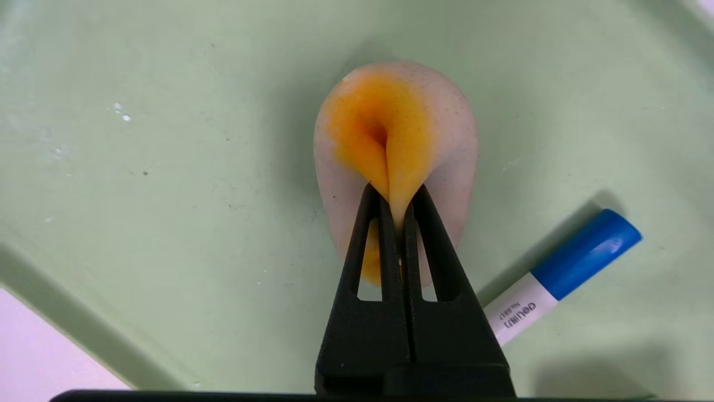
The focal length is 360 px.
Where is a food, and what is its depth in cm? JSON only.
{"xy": [395, 127], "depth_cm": 11.4}
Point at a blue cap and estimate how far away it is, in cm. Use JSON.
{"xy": [608, 236], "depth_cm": 13.4}
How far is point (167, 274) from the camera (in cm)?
17.1
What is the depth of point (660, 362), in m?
0.155
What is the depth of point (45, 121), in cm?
16.1
